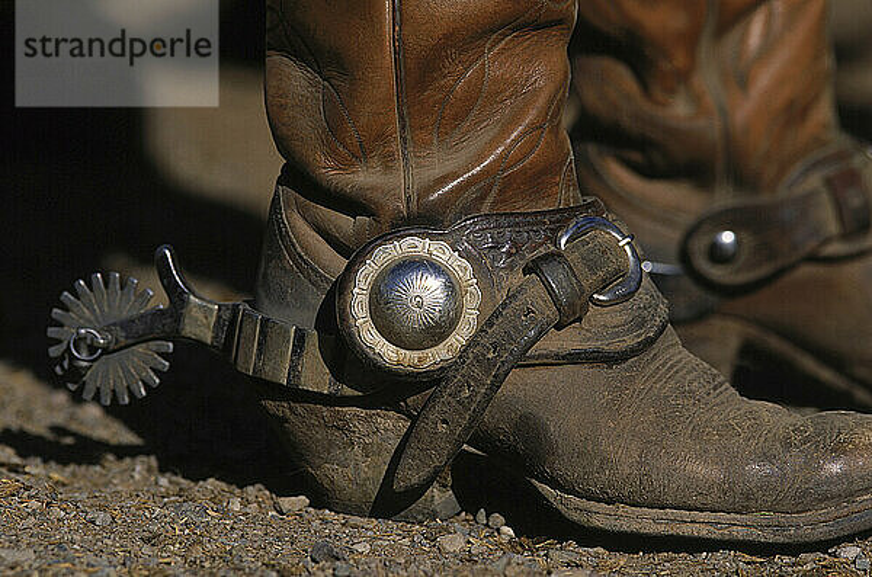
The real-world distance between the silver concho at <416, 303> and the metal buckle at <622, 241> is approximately 10.6 cm.
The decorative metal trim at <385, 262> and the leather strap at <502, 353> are 6.5 cm apart.
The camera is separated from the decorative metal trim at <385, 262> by 78.2 cm.
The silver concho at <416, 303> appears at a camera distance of 77.5 cm.
